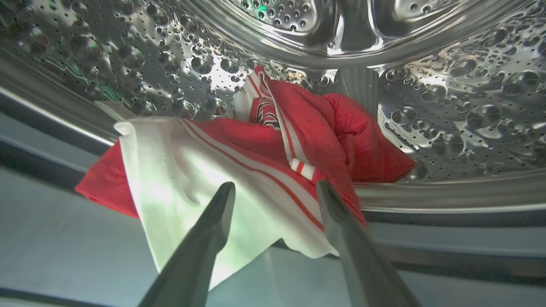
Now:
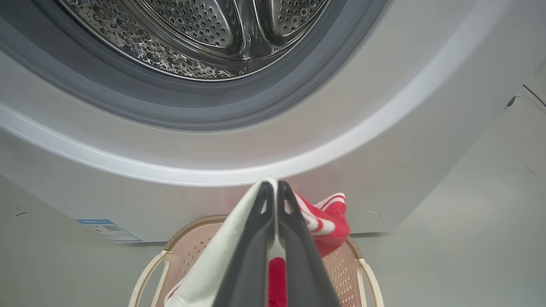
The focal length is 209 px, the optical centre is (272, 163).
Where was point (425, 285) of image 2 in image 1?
out of view
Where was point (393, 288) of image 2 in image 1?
out of view
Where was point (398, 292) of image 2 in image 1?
out of view
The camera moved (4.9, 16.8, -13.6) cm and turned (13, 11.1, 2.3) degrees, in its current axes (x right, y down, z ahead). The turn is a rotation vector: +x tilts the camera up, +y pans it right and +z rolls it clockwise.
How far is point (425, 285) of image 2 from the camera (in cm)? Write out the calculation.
Same point in image 1: out of view, so can't triangulate
Depth by eye ~ 45.1 cm
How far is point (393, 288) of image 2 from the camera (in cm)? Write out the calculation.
Same point in image 1: out of view, so can't triangulate
Depth by eye ~ 43.7 cm
